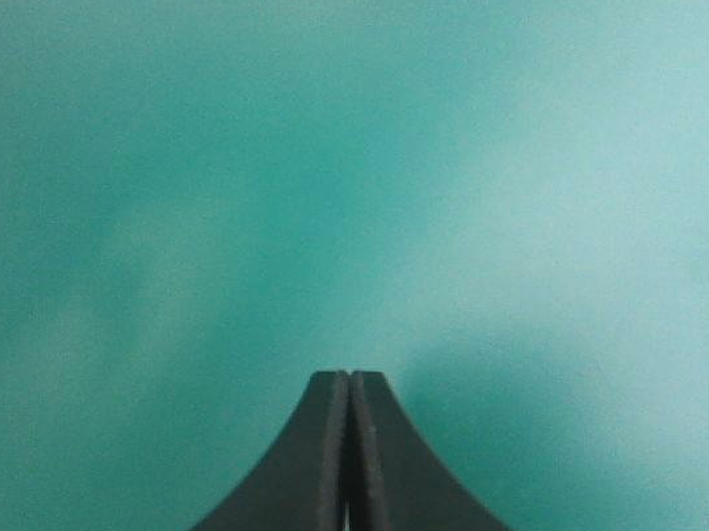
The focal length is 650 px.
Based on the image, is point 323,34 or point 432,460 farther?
point 323,34

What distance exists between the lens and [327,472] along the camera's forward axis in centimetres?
8.4

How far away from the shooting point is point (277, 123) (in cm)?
17.8

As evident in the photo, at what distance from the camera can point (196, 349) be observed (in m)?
0.178

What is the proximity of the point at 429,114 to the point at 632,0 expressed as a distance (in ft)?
0.180

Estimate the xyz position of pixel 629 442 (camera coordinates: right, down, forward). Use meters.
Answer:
(0.063, 0.040, 0.152)

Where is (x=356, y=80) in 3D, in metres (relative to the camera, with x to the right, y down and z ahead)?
(0.001, -0.050, 0.173)

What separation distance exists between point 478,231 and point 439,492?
0.093 m

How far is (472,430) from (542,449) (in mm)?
17

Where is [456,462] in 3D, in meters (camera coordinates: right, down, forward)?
(0.024, 0.047, 0.159)

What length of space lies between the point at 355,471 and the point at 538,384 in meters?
0.075

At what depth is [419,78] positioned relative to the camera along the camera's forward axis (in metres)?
0.170

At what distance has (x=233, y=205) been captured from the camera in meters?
0.179

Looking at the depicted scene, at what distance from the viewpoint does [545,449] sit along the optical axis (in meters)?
0.156

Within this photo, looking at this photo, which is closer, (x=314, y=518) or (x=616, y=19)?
(x=314, y=518)

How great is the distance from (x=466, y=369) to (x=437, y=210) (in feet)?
0.132

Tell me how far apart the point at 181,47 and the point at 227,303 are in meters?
0.078

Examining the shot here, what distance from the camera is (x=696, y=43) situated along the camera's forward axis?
0.155 m

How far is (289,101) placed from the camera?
17.7 cm

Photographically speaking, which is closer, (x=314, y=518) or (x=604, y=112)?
(x=314, y=518)

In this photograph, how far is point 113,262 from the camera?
188mm
